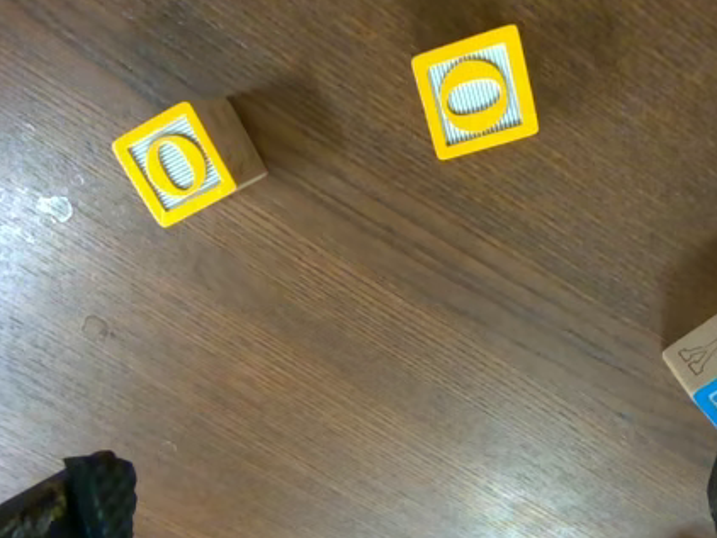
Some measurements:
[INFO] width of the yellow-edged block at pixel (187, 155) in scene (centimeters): 4.1
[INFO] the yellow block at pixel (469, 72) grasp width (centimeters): 3.0
